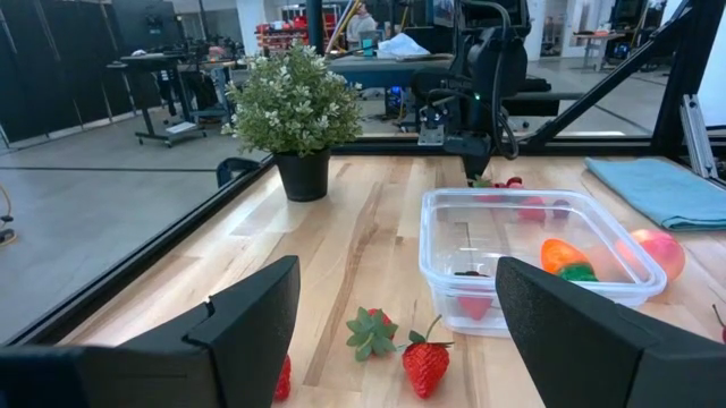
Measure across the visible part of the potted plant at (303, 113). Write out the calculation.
Real size: about 13.7 cm
Endpoints: (266, 150), (341, 77)
Apparent size = sqrt((341 - 266)^2 + (150 - 77)^2) = 105 px
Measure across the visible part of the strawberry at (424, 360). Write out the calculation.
Real size: about 3.3 cm
Endpoints: (404, 370), (447, 350)
Apparent size = sqrt((447 - 404)^2 + (370 - 350)^2) = 47 px
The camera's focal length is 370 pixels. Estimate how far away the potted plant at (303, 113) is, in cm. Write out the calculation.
Distance from the camera = focal length * real size / apparent size = 370 * 13.7 / 105 = 48.3 cm
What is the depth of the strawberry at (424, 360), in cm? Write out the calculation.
Distance from the camera = focal length * real size / apparent size = 370 * 3.3 / 47 = 26.0 cm
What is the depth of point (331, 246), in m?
0.43
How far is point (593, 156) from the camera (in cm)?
63.6
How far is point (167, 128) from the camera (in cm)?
348.3
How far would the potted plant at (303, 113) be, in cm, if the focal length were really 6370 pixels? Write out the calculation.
Distance from the camera = focal length * real size / apparent size = 6370 * 13.7 / 105 = 831.1 cm
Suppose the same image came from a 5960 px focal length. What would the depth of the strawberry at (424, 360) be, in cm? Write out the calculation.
Distance from the camera = focal length * real size / apparent size = 5960 * 3.3 / 47 = 418.5 cm
